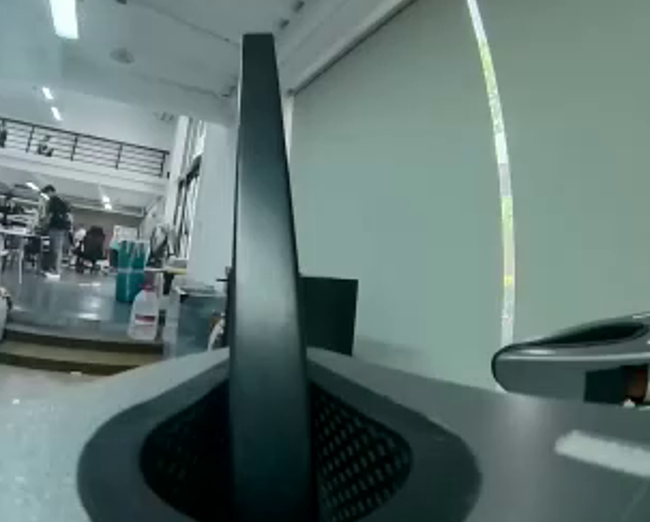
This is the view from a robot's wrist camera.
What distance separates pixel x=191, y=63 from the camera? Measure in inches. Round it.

99 inches.

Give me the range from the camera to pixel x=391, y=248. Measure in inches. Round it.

64 inches.

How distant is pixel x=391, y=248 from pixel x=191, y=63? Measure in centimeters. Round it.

253 centimeters.

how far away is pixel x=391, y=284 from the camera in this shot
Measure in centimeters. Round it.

162 centimeters.

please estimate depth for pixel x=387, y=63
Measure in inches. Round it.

66 inches.

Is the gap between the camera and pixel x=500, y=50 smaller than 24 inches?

No.

